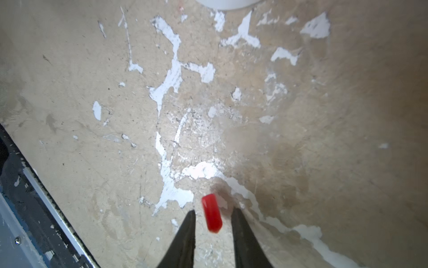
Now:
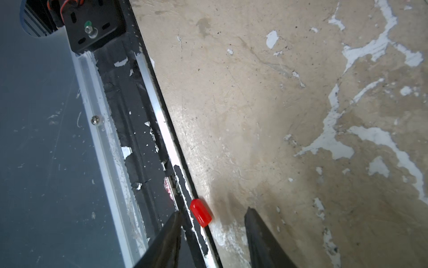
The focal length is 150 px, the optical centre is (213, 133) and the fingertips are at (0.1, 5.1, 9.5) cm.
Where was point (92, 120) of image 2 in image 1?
[16, 242]
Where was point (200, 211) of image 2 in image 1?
out of view
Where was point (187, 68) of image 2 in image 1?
[56, 166]
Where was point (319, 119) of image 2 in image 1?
[157, 173]
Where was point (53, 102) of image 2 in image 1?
out of view
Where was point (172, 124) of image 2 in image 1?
[67, 220]
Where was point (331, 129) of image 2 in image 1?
[168, 178]
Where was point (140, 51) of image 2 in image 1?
[23, 165]
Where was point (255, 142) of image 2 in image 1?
[122, 214]
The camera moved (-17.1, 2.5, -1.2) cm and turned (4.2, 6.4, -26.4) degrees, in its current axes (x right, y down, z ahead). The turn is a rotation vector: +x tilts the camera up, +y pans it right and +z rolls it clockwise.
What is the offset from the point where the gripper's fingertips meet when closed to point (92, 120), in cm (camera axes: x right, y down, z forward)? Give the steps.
Match in image 1: (16, 242)
Lens distortion: small
Without the rotation = (16, 242) rotated by (-4.2, -6.4, 26.4) degrees = (-88, 153)
Shift in x = -88 - 92 = -180 px
Pixels from centre = -88 - 213 = -301 px
Depth = (focal length × move right - pixels from centre × move ahead) / shift = (150 × (-17.1) - (-301) × (-1.2)) / (-180) = (-2565 - 361.2) / (-180) = -2926.2 / (-180) = 16.3 cm
Right of the camera = (x - centre x) × depth / focal length = (92 - 213) × 16.3 / 150 = -13.1 cm
Down from the camera = (y - centre y) × depth / focal length = (120 - 133) × 16.3 / 150 = -1.4 cm
Offset = (right, down, depth) - fingertips = (-13.1, -1.4, 16.3) - (0.1, 5.1, 9.5) = (-13.2, -6.5, 6.8) cm
Between the fingers? no
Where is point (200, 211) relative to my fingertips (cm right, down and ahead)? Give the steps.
Match in image 1: out of view, so can't triangulate
Depth ≈ 14.1 cm
Right of the camera ≈ -1.2 cm
Down from the camera ≈ 6.8 cm
Offset = (right, down, depth) - fingertips = (-1.2, 6.8, 14.1) - (0.1, 5.1, 9.5) = (-1.3, 1.7, 4.6) cm
Between the fingers? no
